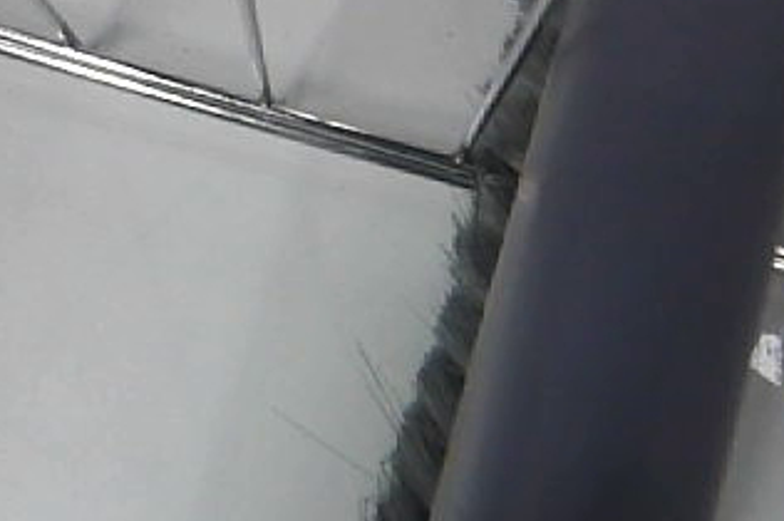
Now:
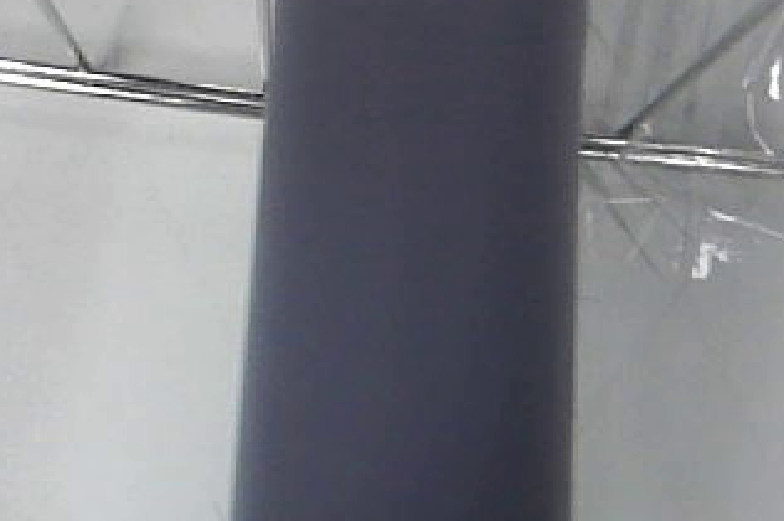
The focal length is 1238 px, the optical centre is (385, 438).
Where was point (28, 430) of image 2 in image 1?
[135, 480]
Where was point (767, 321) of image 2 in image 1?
out of view
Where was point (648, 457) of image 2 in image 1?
out of view
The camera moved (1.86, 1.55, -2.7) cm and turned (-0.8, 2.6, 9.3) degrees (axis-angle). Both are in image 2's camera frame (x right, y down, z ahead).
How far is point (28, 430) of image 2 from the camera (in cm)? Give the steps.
In image 1: (135, 480)
Lens distortion: small
With the camera's turn undone = (135, 480) rotated by (0.8, -2.6, -9.3) degrees = (85, 508)
Parallax in y = 508 - 430 = 78 px
Pixels from centre = 508 - 438 = 70 px
Depth = (focal length * move down - pixels from centre * move ahead) / parallax = (1238 * 1.55 - 70 * (-2.7)) / 78 = (1918.9 - (-189)) / 78 = 2107.9 / 78 = 27.0 cm
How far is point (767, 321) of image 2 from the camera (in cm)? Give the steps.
In image 1: out of view, so can't triangulate
Depth ≈ 27.3 cm
